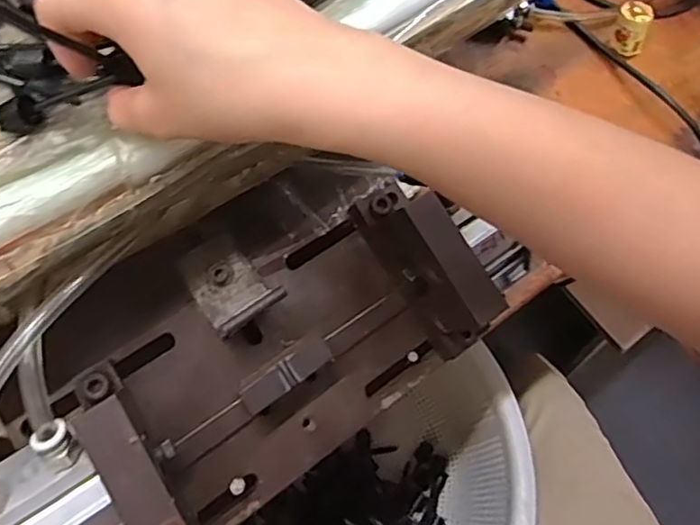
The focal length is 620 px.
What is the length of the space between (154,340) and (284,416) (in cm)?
8.1

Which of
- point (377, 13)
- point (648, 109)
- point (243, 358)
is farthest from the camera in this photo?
point (648, 109)

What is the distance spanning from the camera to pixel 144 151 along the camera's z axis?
10.25 inches

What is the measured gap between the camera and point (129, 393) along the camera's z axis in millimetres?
329

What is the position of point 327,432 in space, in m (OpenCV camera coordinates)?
(-0.013, 0.090, 0.353)

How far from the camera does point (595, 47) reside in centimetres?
51.3

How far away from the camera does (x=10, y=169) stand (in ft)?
0.855

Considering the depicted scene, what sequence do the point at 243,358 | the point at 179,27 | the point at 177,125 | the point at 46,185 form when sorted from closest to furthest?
the point at 179,27 → the point at 177,125 → the point at 46,185 → the point at 243,358

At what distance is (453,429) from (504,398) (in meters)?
0.088

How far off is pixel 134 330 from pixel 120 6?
188 millimetres

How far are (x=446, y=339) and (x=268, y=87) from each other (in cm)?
20.4

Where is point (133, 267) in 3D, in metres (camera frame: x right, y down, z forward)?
(-0.118, 0.002, 0.336)

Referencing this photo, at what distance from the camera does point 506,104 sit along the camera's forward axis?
21.6cm

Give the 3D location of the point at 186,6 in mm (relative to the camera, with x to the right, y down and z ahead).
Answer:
(-55, -86, 197)

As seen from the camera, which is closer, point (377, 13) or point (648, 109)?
point (377, 13)

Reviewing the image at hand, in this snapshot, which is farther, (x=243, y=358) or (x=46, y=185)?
(x=243, y=358)

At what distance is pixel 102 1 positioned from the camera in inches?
7.80

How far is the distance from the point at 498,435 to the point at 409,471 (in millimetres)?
105

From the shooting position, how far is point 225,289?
343 millimetres

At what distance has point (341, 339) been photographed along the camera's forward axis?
36.6cm

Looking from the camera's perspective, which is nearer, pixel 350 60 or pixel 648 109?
pixel 350 60

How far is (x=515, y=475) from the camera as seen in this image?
548 mm
